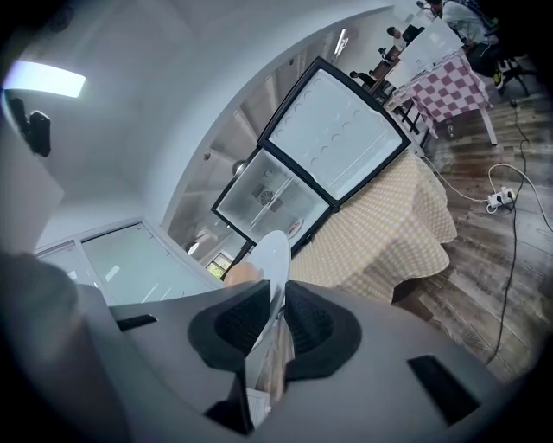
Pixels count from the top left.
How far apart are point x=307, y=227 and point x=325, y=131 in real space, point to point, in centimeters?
That's roughly 43.5 centimeters.

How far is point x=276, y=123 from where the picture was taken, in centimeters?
It's 44.8 centimeters away.

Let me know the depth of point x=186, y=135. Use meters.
1.310 meters, roughly.

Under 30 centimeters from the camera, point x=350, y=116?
no

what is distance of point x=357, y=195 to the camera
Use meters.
The depth is 0.505 meters.

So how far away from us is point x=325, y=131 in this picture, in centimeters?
41.5 centimeters from the camera.

